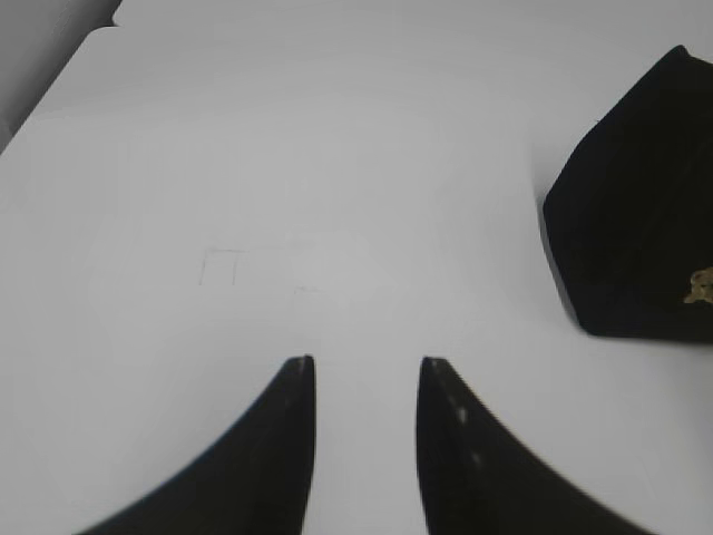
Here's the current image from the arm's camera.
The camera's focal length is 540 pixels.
(1) Determine the left-right offset of the bag @ (635, 213) from the fingertips. Measure in cm.
Solution: right 19
(2) Along the tool's pointing axis, how far past the tip is the bag @ (635, 213)? Measure in cm. Digits only.
Solution: 27
